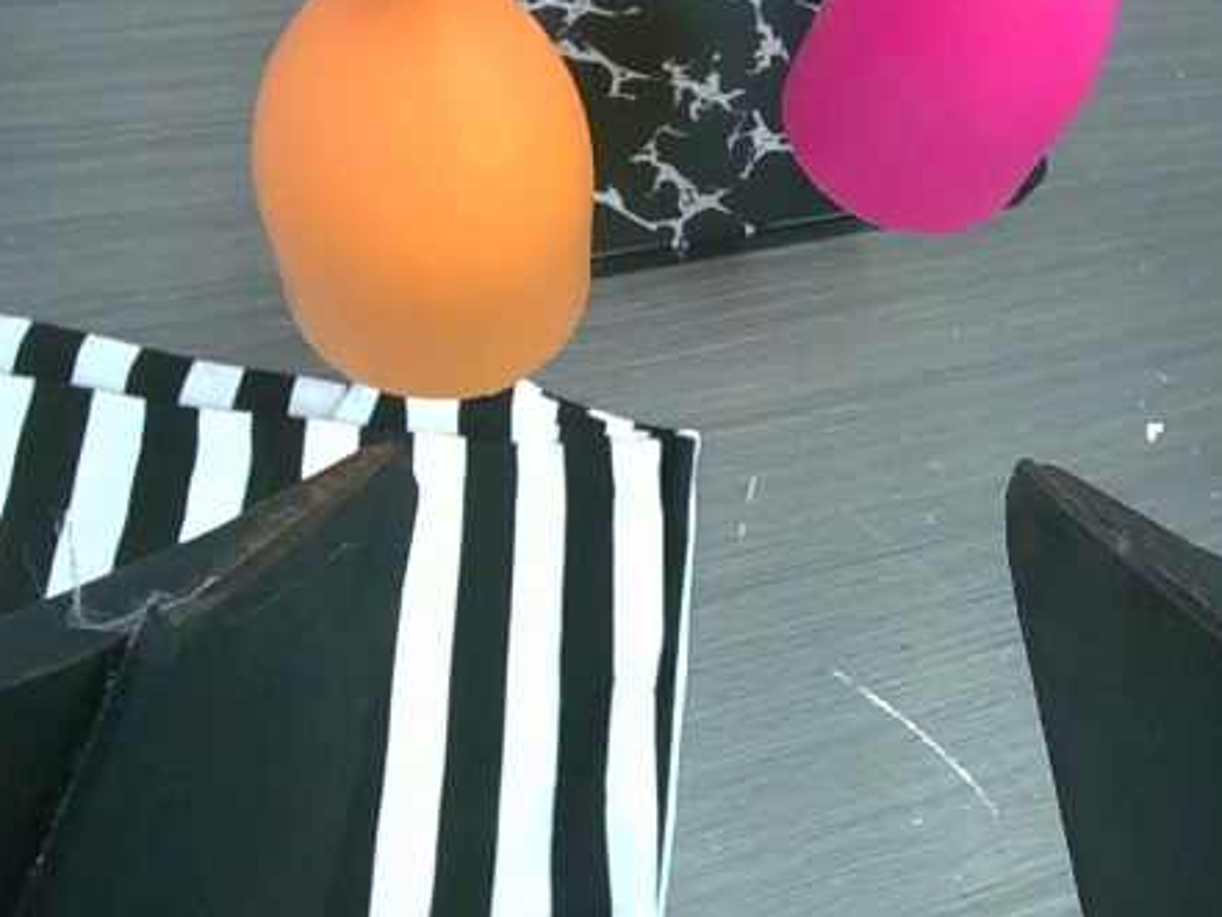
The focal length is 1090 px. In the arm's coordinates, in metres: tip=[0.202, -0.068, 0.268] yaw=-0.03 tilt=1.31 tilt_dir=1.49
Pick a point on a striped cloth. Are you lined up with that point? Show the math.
Striped cloth: at (37, 455)
Going straight down, the gripper lands at: (578, 686)
Gap right in the picture ≈ -0.189 m
Gap up in the picture ≈ 0.068 m
Picture right, in the arm's axes = (cos(yaw), sin(yaw)) = (cos(-0.03), sin(-0.03)) = (1.000, -0.030)
Picture up, in the arm's axes = (-sin(yaw), cos(yaw)) = (0.030, 1.000)
Move = gap right × picture right + gap up × picture up = -0.189 × (1.000, -0.030) + 0.068 × (0.030, 1.000) = (-0.187, 0.074) m
New position = tip + move = (0.202, -0.068) + (-0.187, 0.074) = (0.015, 0.006) m
Distance to move = √((-0.187)² + 0.074²) = 0.201 m
Lined up (within 0.02 m)? 0.201 ≥ 0.02, so no
